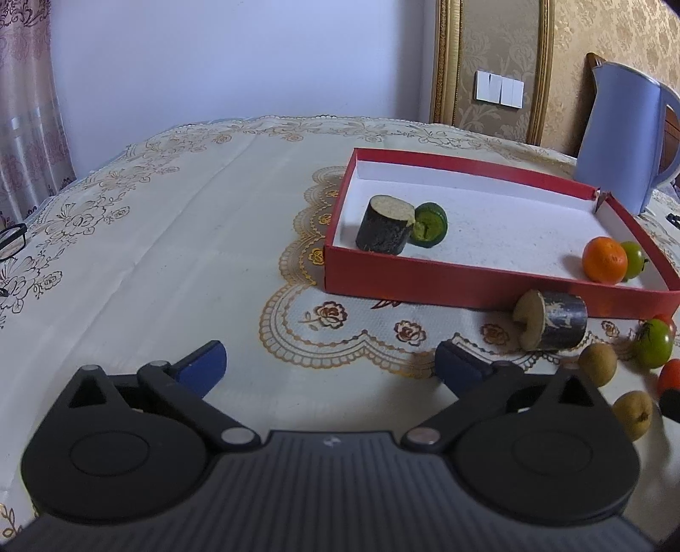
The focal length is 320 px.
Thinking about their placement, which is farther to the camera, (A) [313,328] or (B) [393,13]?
(B) [393,13]

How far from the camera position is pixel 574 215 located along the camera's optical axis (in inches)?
11.12

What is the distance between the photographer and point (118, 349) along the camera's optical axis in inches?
5.83

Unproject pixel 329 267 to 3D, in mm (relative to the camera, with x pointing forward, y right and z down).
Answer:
(177, -2, 0)

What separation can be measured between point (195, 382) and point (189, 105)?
0.933 metres

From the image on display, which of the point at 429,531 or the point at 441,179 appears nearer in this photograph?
the point at 429,531

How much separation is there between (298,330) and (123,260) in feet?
0.535

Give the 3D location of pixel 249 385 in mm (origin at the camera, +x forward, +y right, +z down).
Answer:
(139, -39, 55)

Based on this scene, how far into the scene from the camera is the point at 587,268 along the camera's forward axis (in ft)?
0.642

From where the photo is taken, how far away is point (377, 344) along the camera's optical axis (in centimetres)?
16.0

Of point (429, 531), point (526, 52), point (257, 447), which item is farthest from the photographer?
point (526, 52)

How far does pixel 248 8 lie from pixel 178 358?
3.017 ft

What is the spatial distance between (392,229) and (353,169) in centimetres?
11.9

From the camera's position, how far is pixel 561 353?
0.485 ft

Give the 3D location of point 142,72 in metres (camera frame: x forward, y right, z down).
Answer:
(0.693, -0.572, -0.590)

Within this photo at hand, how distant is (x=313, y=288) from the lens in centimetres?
19.4

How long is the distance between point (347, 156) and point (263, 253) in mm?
228

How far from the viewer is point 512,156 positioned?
0.454m

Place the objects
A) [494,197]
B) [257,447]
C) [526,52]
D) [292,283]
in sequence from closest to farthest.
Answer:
[257,447] → [292,283] → [494,197] → [526,52]

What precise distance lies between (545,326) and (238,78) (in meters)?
0.924

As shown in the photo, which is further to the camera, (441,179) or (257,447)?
(441,179)

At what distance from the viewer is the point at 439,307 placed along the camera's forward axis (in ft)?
0.593

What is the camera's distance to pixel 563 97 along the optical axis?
754 mm
